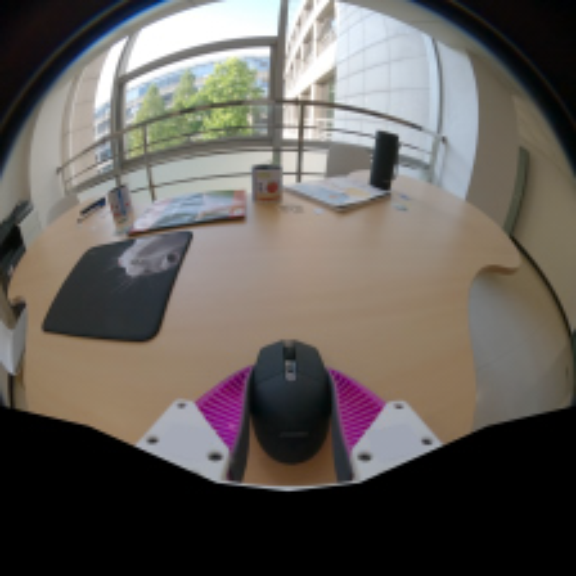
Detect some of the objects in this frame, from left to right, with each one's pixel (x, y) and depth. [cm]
black mouse pad: [122, 289]; 27.2 cm
small can: [122, 207]; 47.8 cm
colorful magazine: [207, 207]; 47.7 cm
small can: [266, 178]; 46.1 cm
open book: [340, 194]; 55.2 cm
white chair: [343, 158]; 126.0 cm
black cylindrical speaker: [387, 145]; 56.5 cm

